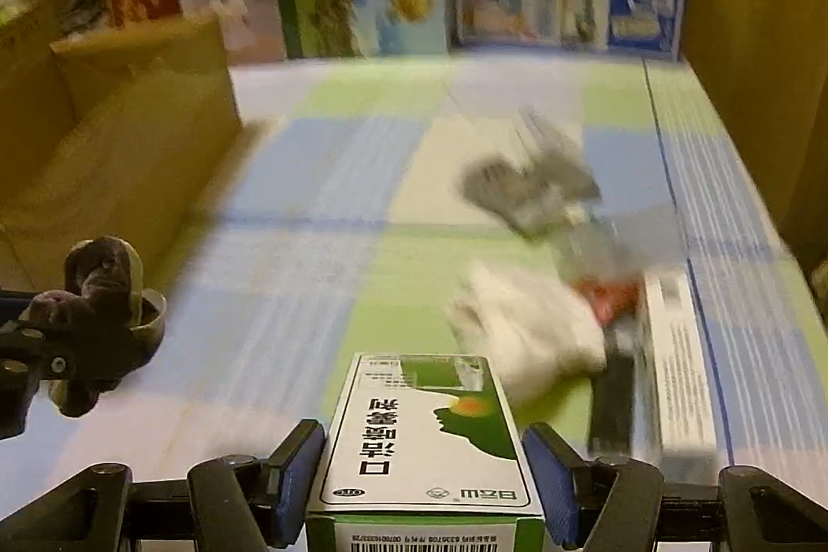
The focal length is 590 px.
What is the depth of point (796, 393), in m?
0.30
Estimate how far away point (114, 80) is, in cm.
52.7
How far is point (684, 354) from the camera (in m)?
0.28
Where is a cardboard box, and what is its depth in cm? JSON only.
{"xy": [423, 503], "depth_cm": 10.3}
